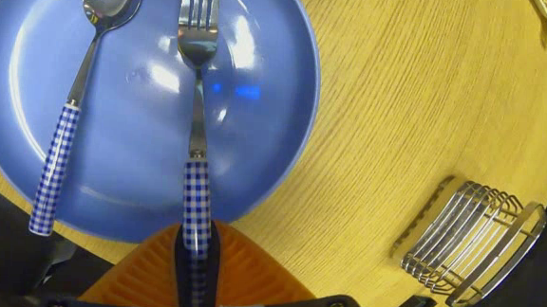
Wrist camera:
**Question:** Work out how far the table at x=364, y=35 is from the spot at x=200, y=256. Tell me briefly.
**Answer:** distance from the table at x=364, y=35 to the spot at x=200, y=256 is roughly 18 cm

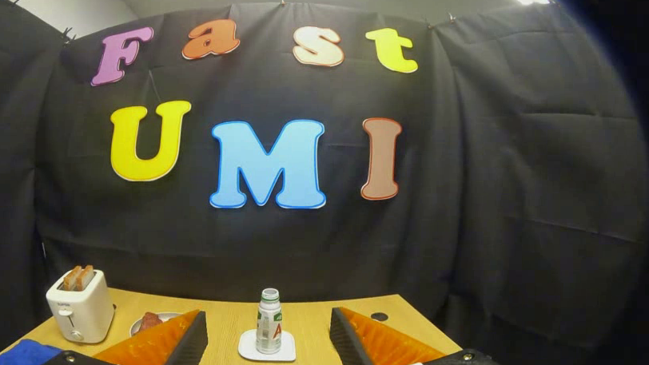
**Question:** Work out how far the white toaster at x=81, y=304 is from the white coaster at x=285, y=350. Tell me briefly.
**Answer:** distance from the white toaster at x=81, y=304 to the white coaster at x=285, y=350 is roughly 49 cm

